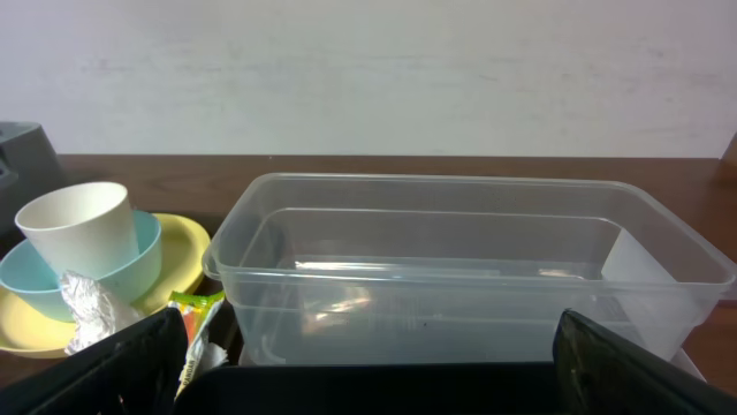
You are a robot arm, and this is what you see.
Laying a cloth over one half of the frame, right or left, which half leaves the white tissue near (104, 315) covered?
Left.
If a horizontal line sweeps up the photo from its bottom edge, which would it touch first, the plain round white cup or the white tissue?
The white tissue.
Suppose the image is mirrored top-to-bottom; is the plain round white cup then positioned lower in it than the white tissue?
Yes.
